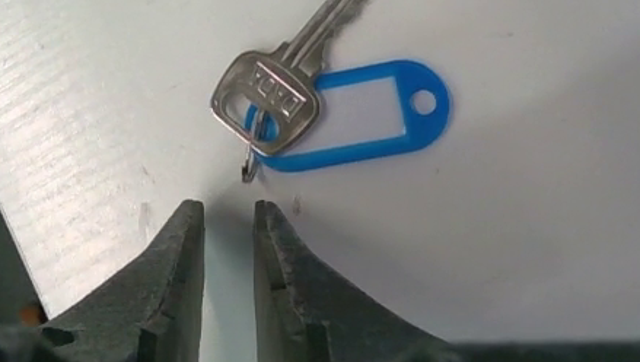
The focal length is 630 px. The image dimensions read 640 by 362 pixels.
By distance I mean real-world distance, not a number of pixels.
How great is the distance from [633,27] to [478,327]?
0.256 feet

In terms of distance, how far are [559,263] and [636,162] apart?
2.9 cm

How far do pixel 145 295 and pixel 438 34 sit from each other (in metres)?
0.098

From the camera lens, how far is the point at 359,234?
153mm

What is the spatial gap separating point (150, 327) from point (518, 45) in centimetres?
11.3

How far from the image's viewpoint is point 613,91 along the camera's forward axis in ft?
0.502

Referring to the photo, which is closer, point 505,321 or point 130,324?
point 130,324

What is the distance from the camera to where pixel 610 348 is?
36 mm

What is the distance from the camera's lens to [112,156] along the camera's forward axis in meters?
0.153

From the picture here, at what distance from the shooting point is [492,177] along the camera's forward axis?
0.502 feet

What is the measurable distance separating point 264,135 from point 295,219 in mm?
22

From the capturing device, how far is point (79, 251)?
15.3 centimetres

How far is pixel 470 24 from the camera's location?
0.153 meters

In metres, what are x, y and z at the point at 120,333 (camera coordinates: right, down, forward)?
(-0.024, 0.018, 0.075)

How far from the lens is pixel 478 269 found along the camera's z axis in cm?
15.3

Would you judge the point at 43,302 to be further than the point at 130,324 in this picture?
Yes

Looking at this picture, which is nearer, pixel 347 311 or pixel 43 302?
pixel 347 311

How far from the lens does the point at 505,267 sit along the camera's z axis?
0.501ft

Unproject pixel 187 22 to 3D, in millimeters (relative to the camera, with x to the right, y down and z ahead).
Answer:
(-34, -40, 153)

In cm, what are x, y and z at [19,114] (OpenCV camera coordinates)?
(-7.8, -1.7, 15.3)
